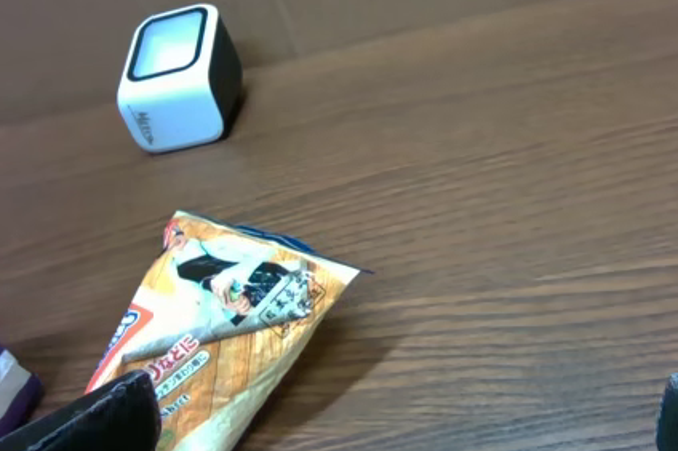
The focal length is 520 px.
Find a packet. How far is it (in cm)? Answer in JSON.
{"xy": [237, 293], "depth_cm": 21.7}
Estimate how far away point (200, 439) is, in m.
0.211
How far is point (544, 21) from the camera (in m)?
0.504
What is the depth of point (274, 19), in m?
0.569
